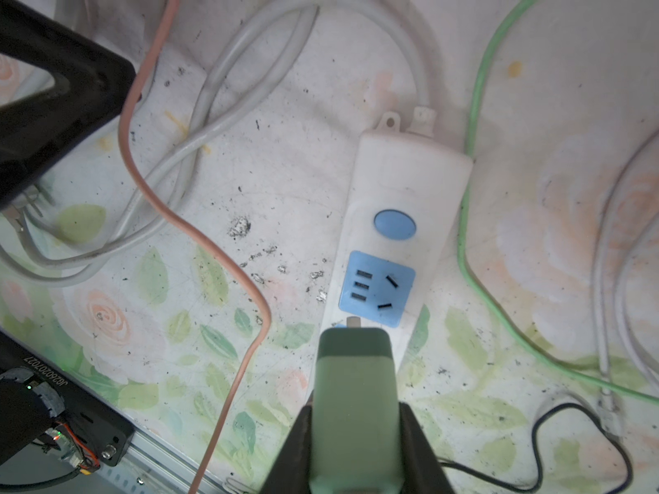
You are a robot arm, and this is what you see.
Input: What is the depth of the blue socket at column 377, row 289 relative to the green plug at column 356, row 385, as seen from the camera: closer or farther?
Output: farther
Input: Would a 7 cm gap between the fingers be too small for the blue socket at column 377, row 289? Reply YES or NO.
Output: NO
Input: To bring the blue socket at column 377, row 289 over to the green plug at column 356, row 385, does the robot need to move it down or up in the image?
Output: down
